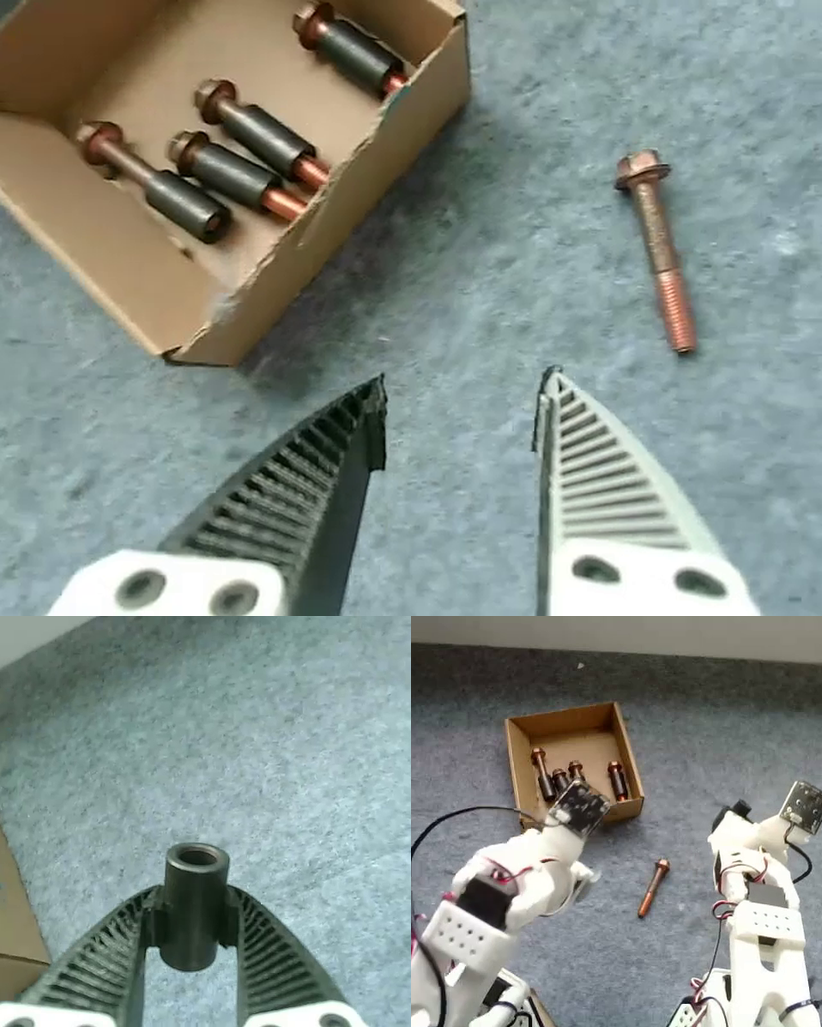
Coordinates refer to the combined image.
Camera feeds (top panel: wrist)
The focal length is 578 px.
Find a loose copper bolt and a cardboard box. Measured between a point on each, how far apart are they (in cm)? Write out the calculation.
Loose copper bolt: at (658, 250), depth ≈ 21.2 cm
Cardboard box: at (320, 230), depth ≈ 21.1 cm
Offset across the image ≈ 12.3 cm
Depth offset = 21.2 - 21.1 = 0.1 cm
Straight-line distance = sqrt(offset across the image^2 + depth offset^2) = sqrt(12.3^2 + 0.1^2) = 12.3 cm
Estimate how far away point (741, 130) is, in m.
0.222
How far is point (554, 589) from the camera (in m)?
0.073
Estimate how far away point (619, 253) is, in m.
0.222
